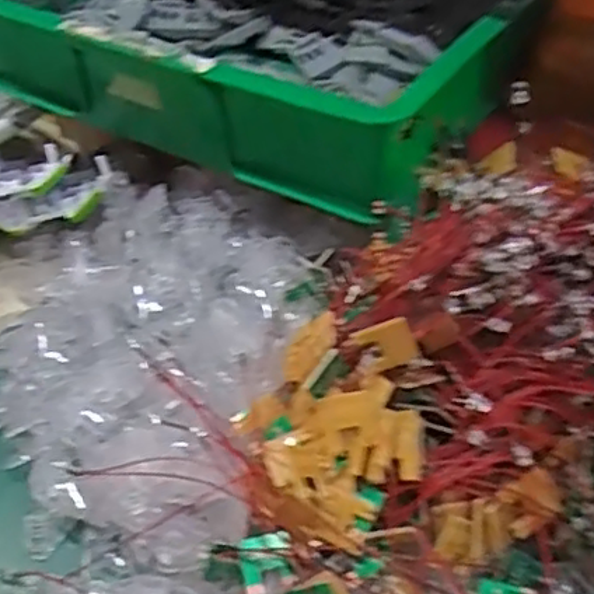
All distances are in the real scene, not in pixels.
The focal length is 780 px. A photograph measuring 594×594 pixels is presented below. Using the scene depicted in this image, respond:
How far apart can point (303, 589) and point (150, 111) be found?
1.035ft

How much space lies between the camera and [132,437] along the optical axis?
1.316ft

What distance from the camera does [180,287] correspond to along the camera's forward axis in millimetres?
506

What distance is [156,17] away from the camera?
2.026 feet

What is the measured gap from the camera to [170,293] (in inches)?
19.84

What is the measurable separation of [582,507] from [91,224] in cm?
36.6

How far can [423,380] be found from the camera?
0.383 m

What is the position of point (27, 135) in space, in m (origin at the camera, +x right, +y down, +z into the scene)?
(-0.244, -0.147, 0.705)

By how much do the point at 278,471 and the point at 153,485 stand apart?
0.060 metres

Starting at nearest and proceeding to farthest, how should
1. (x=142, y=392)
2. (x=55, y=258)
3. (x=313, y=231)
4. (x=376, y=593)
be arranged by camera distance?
(x=376, y=593), (x=142, y=392), (x=313, y=231), (x=55, y=258)

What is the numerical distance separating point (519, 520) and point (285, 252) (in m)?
0.217

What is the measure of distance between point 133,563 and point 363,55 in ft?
1.163

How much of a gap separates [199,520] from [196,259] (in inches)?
7.12

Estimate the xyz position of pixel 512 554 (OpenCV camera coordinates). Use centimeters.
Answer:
(10.4, 12.4, 37.9)

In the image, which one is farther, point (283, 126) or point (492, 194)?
point (283, 126)

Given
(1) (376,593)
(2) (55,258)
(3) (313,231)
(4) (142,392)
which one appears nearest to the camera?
(1) (376,593)

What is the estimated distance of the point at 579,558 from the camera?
0.391m

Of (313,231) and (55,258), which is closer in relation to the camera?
(313,231)

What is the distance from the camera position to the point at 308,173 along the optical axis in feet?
1.553

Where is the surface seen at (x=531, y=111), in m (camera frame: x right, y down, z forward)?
(0.157, -0.124, 0.517)

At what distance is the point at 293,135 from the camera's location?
45.3 centimetres

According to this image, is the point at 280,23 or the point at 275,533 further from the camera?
the point at 280,23

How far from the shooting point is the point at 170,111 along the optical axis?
506 mm
